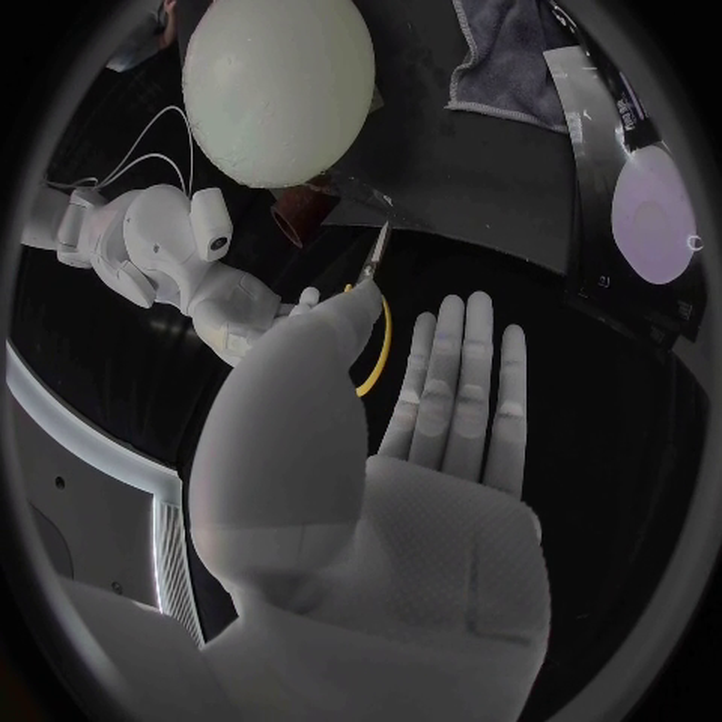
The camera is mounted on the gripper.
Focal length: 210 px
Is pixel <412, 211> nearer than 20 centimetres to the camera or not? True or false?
False
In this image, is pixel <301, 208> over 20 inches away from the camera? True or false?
False
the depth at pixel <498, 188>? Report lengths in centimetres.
14.2 centimetres
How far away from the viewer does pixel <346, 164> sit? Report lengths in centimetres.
26.2 centimetres
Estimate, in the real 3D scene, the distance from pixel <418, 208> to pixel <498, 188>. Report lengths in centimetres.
11.6 centimetres
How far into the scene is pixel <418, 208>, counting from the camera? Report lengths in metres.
0.240 metres
